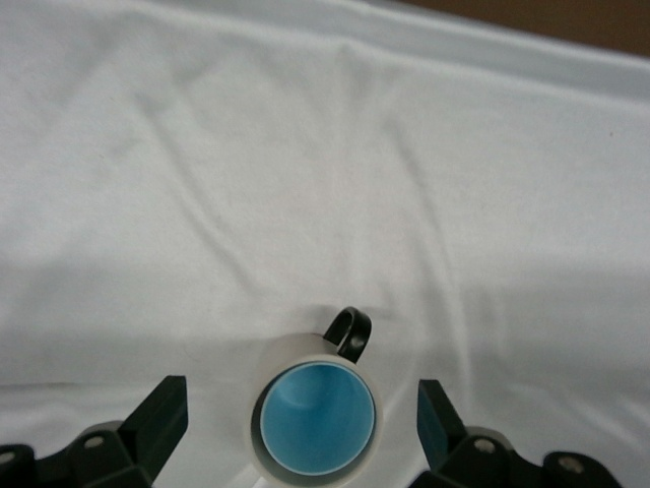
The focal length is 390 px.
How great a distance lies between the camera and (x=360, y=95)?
1.101ft

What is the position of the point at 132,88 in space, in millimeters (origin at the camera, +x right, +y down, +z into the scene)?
(-154, -126, 308)

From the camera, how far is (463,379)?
0.356 m

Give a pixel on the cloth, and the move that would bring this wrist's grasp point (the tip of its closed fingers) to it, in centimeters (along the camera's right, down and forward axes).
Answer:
(305,153), offset (-0.9, -14.2, 16.6)

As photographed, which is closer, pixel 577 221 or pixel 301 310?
pixel 301 310

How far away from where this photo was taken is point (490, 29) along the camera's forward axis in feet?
1.153

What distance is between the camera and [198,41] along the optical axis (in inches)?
12.37

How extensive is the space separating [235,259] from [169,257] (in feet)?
0.171

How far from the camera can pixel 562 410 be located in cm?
37.1

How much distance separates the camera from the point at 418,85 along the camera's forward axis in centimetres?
34.3

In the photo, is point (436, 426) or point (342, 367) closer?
point (436, 426)

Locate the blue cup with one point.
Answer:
[315, 421]

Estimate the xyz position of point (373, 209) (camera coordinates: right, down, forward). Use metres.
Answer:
(0.039, -0.033, 0.340)

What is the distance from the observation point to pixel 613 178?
0.374 meters

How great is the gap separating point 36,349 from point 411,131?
351 mm

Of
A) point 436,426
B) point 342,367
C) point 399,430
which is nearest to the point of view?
point 436,426

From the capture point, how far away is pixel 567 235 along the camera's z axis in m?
0.368

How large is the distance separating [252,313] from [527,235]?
0.258 meters

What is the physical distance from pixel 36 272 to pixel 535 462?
46.4 cm

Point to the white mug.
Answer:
[305, 347]
